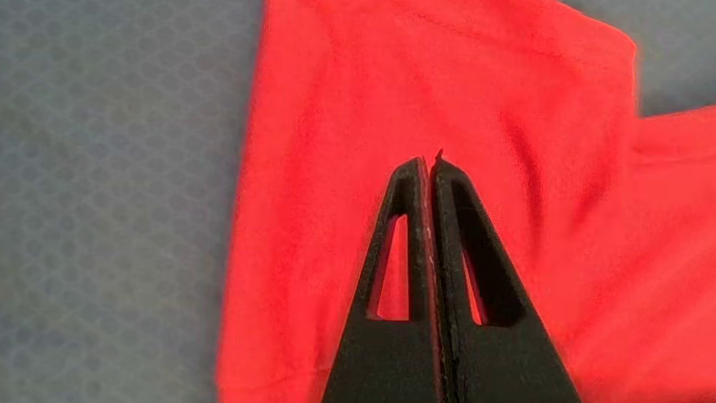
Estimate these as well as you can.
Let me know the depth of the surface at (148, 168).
17.7 cm.

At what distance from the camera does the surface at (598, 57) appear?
20.0 cm.

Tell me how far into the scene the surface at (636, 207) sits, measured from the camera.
19.9 cm.

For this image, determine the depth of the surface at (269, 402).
17.2 cm.

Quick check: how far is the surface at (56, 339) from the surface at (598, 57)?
23.7 cm.

